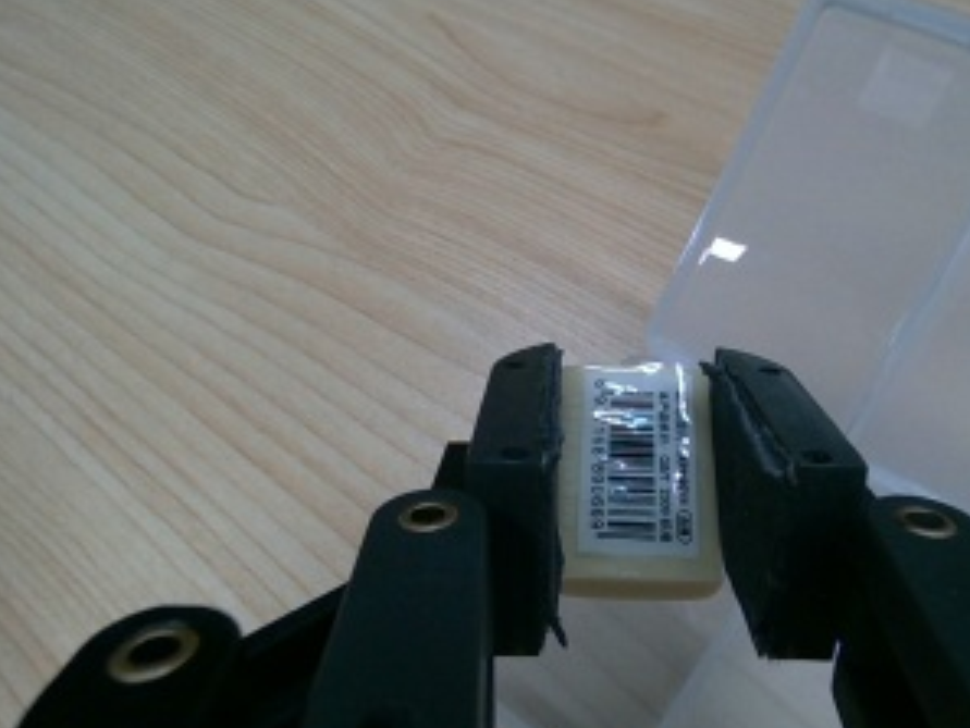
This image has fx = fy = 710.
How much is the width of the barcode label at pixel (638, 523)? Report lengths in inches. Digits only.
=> 0.6
